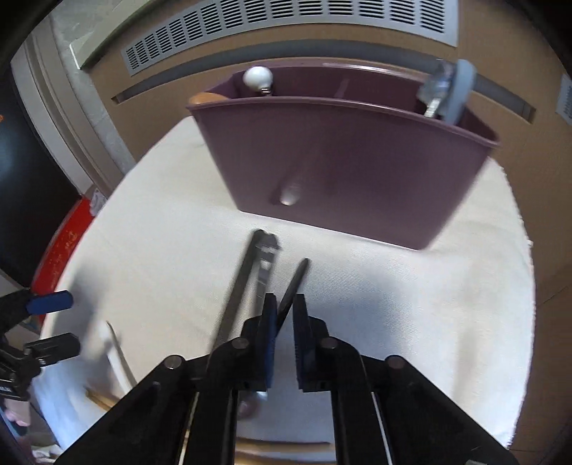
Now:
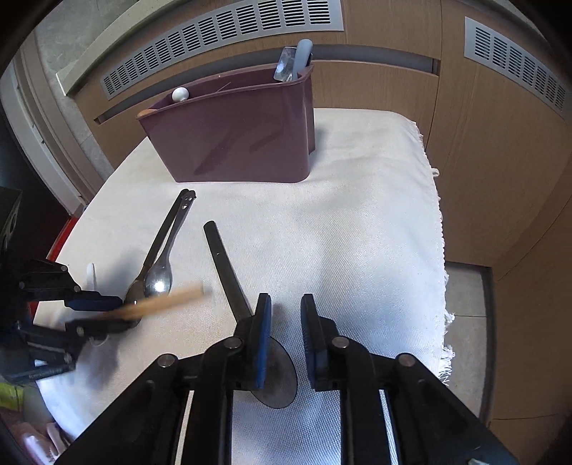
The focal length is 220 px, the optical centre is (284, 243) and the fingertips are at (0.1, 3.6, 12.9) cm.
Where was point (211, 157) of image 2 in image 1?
[302, 187]
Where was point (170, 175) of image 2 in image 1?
[229, 197]
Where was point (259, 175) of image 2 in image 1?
[374, 231]
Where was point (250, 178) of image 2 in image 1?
[357, 231]
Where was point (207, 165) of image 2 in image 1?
[295, 198]
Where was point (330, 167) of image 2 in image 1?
[451, 231]
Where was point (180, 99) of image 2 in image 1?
[260, 87]
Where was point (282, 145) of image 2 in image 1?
[423, 199]
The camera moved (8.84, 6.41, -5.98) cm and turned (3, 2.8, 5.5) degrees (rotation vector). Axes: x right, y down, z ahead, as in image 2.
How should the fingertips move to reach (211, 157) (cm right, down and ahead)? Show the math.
Same point in image 1: (302, 187)
Lens distortion: too large to triangulate
Estimated depth ≈ 20.7 cm
Right of the camera ≈ -7.6 cm
Down from the camera ≈ -8.9 cm
Offset = (right, down, depth) - fingertips = (-7.6, -8.9, 20.7) - (0.1, 3.6, 12.9) = (-7.7, -12.5, 7.8) cm
Would the fingertips close on that exact spot? no
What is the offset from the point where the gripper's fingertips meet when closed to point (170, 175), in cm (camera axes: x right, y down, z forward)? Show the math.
Same point in image 1: (229, 197)
Lens distortion: too large to triangulate
Estimated depth ≈ 26.9 cm
Right of the camera ≈ -16.1 cm
Down from the camera ≈ -9.5 cm
Offset = (right, down, depth) - fingertips = (-16.1, -9.5, 26.9) - (0.1, 3.6, 12.9) = (-16.2, -13.1, 14.0) cm
Would the fingertips close on that exact spot? no
